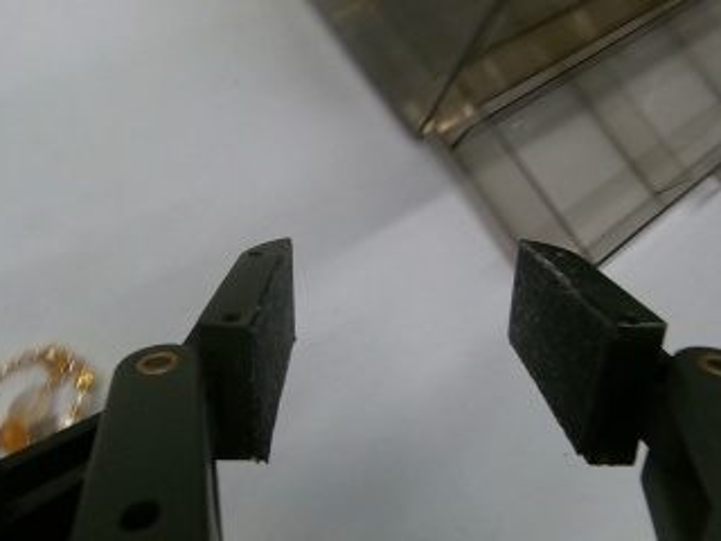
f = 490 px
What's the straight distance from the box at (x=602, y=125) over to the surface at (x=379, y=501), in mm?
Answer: 181
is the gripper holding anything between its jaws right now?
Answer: no, the jaws are open and there's nothing between them.
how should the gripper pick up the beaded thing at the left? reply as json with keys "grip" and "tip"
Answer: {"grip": "gentle pinch on a section of the beads", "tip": "lift slowly so it doesn't snag or slip out of the jaws"}
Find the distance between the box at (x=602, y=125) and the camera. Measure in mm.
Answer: 216
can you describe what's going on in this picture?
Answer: a black two-jawed gripper is open over a plain whitish surface, with nothing between its jaws. a see-through smoky plastic container with dividers sits at the upper right, and part of a gold and orange beaded piece shows at the left edge. the background is a bit blurry.
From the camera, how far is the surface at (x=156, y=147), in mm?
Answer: 175
